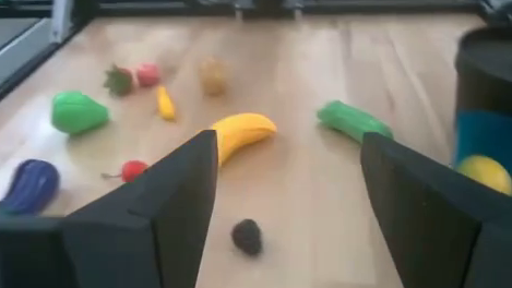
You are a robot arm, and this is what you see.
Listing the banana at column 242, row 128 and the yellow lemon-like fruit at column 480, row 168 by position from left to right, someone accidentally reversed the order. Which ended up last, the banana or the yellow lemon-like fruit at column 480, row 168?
The banana
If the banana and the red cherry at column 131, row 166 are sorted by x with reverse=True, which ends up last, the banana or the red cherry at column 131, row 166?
The red cherry
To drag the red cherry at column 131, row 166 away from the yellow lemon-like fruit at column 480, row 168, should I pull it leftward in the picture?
Yes
